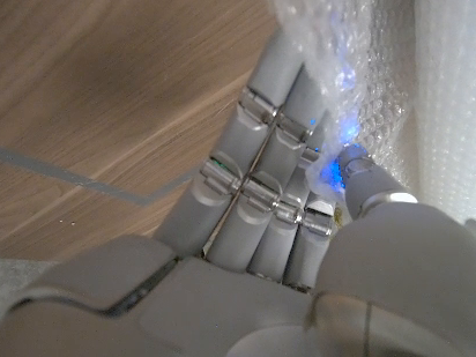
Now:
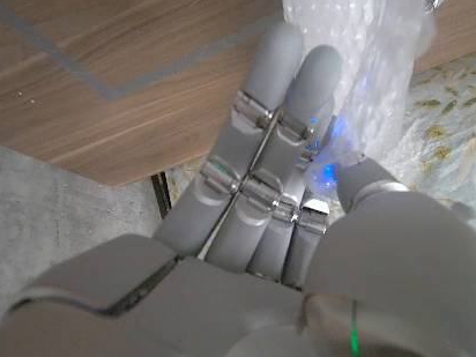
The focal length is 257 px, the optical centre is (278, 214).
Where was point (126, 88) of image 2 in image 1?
[159, 192]
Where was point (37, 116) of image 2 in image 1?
[78, 233]
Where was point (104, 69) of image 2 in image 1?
[137, 184]
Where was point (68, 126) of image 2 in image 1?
[108, 233]
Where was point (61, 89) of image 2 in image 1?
[98, 208]
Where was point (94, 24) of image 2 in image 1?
[123, 153]
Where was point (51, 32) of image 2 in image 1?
[84, 169]
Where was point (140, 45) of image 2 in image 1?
[170, 157]
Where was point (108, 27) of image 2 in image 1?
[137, 151]
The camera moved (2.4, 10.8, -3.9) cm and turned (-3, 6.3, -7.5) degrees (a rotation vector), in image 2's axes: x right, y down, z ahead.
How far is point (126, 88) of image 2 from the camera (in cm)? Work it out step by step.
Same point in image 1: (159, 192)
Lens distortion: small, but non-square pixels can throw off triangulation
Depth by eye ≈ 41.0 cm
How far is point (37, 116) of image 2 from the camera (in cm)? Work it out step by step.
Same point in image 1: (78, 233)
Lens distortion: small, but non-square pixels can throw off triangulation
Depth by eye ≈ 41.2 cm
